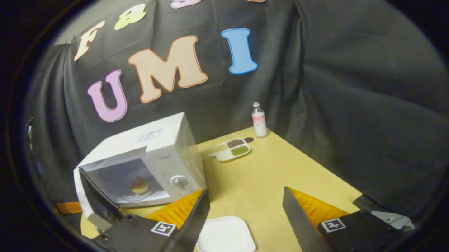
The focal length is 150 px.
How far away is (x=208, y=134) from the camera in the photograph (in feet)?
2.537

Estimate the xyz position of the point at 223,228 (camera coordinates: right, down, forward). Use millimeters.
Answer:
(-12, 290, 275)

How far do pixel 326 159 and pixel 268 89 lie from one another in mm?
638

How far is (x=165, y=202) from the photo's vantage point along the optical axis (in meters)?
0.375

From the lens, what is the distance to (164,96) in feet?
2.159

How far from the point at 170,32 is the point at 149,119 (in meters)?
0.524

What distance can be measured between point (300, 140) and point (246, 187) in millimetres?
651

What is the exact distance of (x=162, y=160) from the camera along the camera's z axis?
29.4 centimetres

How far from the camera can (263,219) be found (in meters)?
0.278

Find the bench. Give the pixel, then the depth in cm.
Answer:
(261, 178), 42.4 cm

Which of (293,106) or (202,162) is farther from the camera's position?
(293,106)

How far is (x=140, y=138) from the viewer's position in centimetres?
36.2

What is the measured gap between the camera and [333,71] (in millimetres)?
540

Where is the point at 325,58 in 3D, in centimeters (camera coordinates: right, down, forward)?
(52.1, -42.6, 55.2)

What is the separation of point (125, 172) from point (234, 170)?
1.629 ft

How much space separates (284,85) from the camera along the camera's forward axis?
765 millimetres

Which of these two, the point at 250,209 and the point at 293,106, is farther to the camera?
the point at 293,106

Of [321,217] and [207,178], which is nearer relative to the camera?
[321,217]
